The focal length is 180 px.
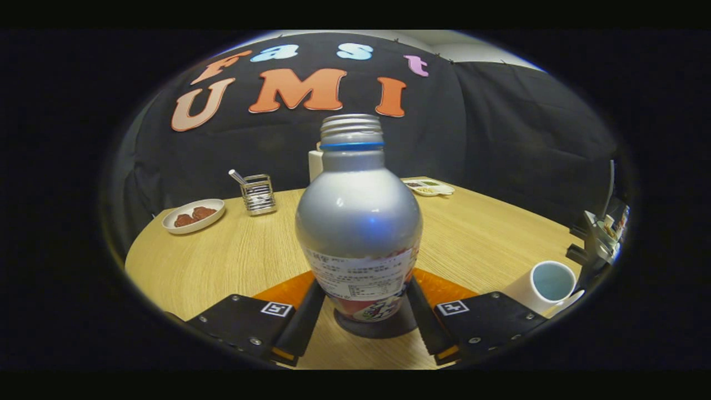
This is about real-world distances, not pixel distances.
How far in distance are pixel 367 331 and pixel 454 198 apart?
1.531ft

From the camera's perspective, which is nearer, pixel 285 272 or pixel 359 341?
pixel 359 341

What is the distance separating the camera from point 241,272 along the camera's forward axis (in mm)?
192

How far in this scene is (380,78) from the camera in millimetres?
512

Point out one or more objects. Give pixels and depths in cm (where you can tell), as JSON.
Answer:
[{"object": "orange mat", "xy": [444, 289]}, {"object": "silver bottle", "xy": [358, 222], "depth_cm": 7.5}, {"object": "small wire holder", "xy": [258, 195]}, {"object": "shallow white tray", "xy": [430, 188], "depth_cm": 53.5}, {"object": "wooden desk", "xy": [222, 261], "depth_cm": 20.7}, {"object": "white dish", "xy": [194, 215]}]

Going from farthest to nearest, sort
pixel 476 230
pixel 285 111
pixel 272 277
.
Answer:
pixel 285 111 > pixel 476 230 > pixel 272 277

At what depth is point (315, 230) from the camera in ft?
0.260

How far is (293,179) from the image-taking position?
1.900ft

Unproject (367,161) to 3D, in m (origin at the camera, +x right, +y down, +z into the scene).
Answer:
(0.004, -0.025, 0.082)

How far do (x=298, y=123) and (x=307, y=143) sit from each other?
8.3 centimetres

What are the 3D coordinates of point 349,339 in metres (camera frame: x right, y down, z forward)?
(-0.008, 0.129, 0.115)

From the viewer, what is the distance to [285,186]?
1.897ft

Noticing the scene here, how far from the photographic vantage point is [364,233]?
75 mm

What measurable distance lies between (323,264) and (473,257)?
0.235 meters

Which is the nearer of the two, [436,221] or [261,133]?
[436,221]

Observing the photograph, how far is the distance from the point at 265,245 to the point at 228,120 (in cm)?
50.1

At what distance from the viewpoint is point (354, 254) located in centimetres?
7.7

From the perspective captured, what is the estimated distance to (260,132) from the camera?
0.472 m
